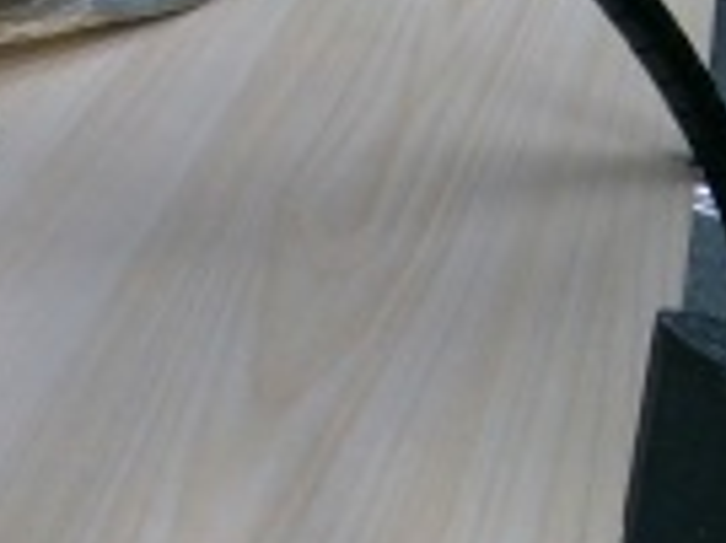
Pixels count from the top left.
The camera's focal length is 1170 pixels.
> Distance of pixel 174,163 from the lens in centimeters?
25.2 cm.
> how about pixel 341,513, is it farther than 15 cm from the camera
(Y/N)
Y.
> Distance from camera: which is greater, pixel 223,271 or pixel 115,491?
Pixel 223,271.
